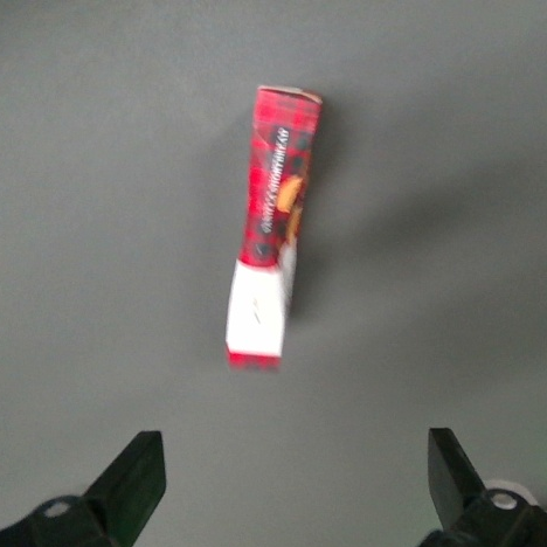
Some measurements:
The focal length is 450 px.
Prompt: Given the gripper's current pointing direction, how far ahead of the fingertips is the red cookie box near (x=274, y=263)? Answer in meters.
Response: Estimated 0.22 m.

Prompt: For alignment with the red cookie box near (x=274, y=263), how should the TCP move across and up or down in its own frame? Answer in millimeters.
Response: In the tool frame, pointing the fingers straight at the red cookie box near (x=274, y=263) calls for a shift of 29 mm to the left and 36 mm up.

